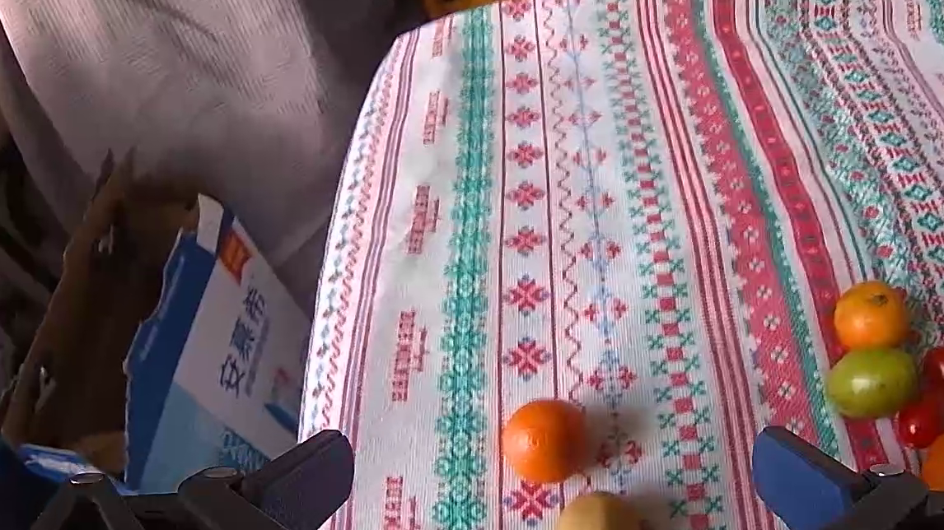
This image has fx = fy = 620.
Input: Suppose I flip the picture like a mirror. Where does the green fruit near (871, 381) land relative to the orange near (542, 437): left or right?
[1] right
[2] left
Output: [2] left
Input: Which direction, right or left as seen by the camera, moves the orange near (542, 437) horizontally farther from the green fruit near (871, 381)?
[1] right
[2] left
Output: [2] left
